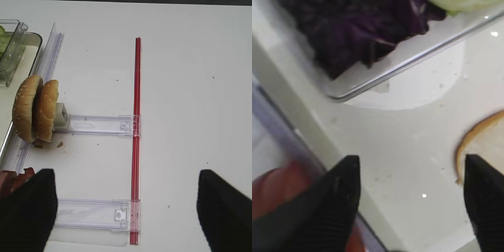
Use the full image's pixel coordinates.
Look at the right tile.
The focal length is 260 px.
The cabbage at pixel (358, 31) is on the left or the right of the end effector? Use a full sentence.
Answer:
With respect to the fingers, the cabbage at pixel (358, 31) is located on the left.
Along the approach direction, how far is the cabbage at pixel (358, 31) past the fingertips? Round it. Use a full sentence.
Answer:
Measured along the approach axis, the fingertips are short of the cabbage at pixel (358, 31) by 0.05 metres.
